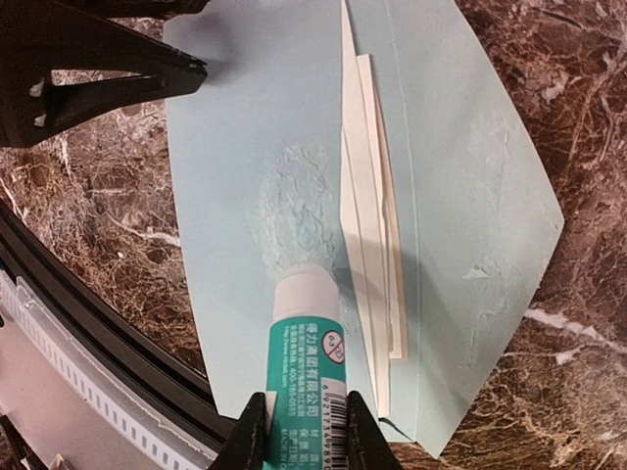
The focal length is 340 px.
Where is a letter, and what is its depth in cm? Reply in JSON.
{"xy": [370, 206], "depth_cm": 12.6}
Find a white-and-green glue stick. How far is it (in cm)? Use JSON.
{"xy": [306, 343], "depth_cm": 8.7}
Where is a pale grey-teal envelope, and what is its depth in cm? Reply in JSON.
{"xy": [235, 127], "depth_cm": 13.9}
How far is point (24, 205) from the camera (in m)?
0.22
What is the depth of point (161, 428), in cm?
19.5
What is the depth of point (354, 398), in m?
0.08
